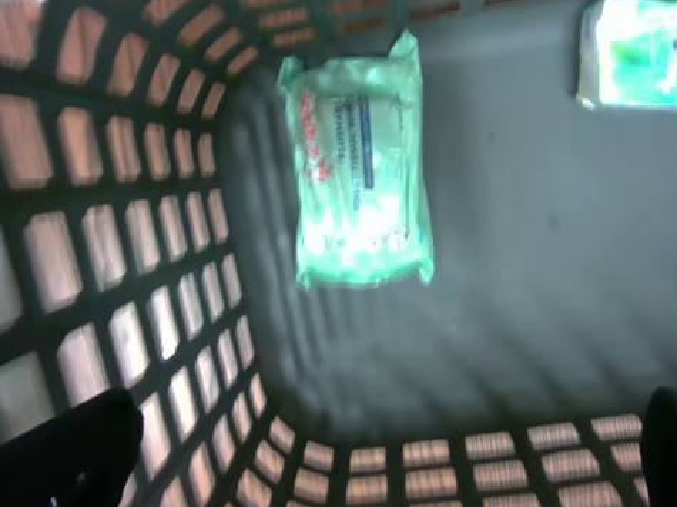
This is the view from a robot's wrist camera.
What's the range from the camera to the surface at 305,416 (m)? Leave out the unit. 0.287
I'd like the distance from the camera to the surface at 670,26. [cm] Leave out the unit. 20.8
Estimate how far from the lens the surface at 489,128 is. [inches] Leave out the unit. 9.7
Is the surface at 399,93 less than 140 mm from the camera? no
